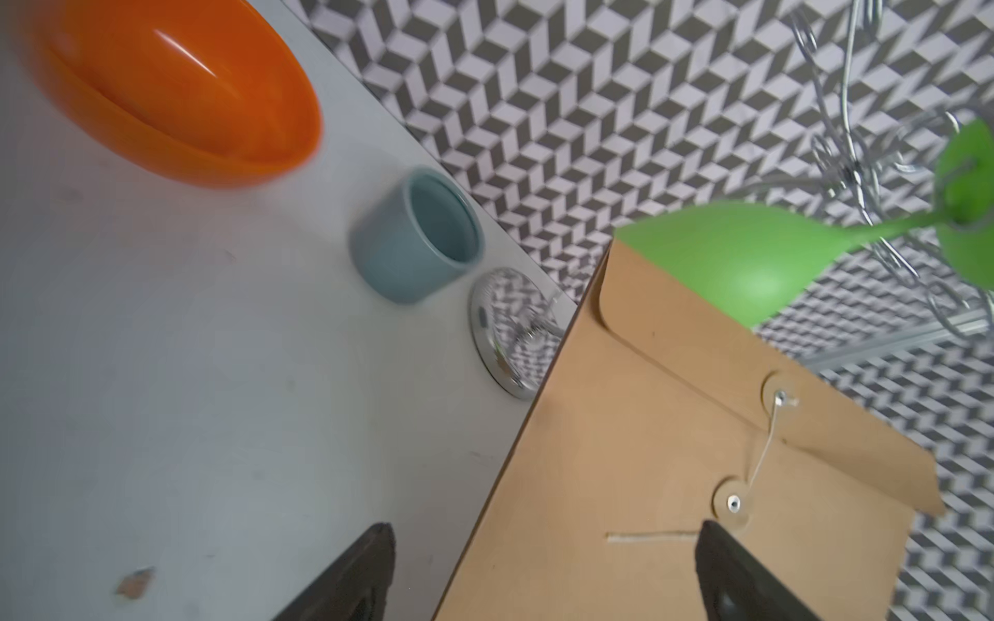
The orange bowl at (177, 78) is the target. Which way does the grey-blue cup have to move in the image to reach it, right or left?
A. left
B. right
A. left
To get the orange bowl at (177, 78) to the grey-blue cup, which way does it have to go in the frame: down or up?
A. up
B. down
B. down
